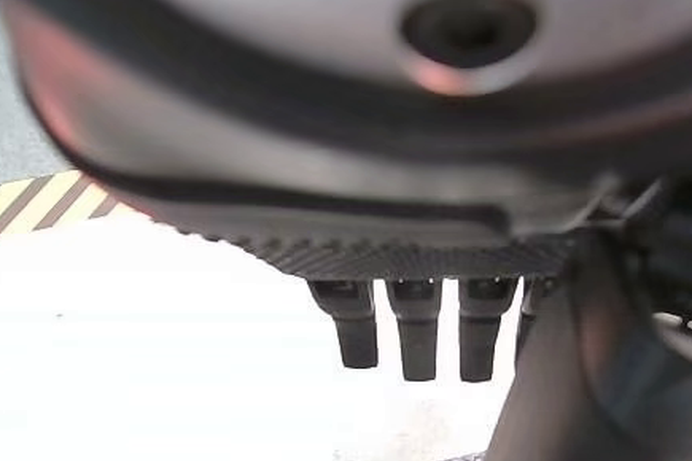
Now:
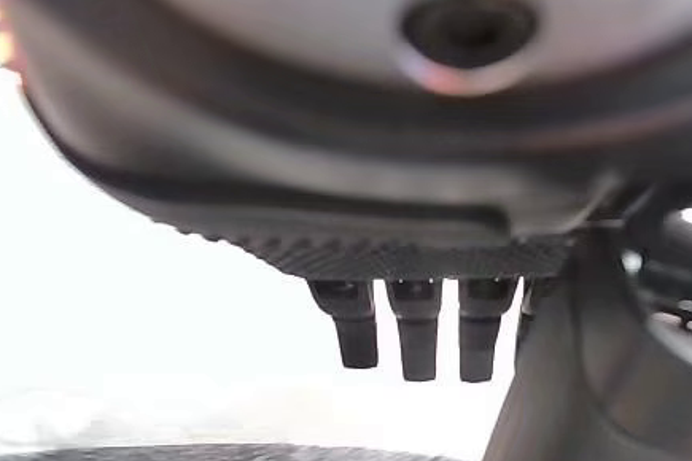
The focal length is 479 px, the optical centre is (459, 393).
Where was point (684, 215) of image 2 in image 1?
moved
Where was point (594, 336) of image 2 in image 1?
on the gripper
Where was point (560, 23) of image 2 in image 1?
on the gripper
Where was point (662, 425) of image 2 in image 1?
on the gripper
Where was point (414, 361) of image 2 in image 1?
on the gripper
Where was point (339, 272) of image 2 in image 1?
on the gripper
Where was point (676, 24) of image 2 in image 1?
on the gripper
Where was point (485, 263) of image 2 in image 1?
on the gripper
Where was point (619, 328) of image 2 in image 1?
on the gripper
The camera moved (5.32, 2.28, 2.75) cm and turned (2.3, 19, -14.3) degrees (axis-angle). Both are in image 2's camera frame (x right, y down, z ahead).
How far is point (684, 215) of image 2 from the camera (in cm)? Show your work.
Match in image 1: it moved, so can't triangulate
Depth ~ 5.2 cm
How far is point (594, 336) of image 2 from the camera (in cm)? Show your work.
Match in image 1: it moves with the camera, so can't triangulate
Depth ~ 4.9 cm
